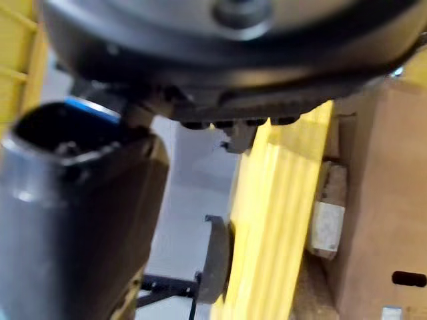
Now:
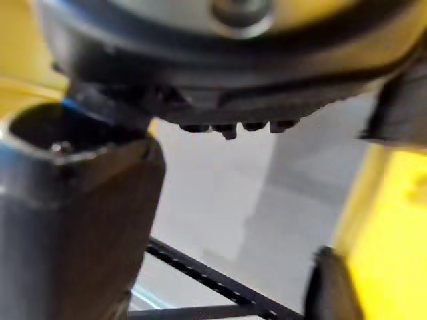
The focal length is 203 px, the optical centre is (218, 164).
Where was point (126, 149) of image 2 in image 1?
on the gripper
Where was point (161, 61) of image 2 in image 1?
on the gripper
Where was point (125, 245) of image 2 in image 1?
on the gripper
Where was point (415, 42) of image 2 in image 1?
on the gripper
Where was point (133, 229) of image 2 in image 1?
on the gripper
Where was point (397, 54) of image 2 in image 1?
on the gripper
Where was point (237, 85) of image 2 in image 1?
on the gripper
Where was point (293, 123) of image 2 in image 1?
on the gripper
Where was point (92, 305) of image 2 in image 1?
on the gripper
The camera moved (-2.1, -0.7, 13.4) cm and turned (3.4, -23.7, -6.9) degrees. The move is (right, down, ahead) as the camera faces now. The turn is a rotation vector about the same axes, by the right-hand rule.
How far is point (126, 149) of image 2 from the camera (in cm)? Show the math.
Match in image 1: it moves with the camera, so can't triangulate
Depth ≈ 5.8 cm
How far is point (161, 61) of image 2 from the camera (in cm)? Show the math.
Match in image 1: it moves with the camera, so can't triangulate
Depth ≈ 4.8 cm
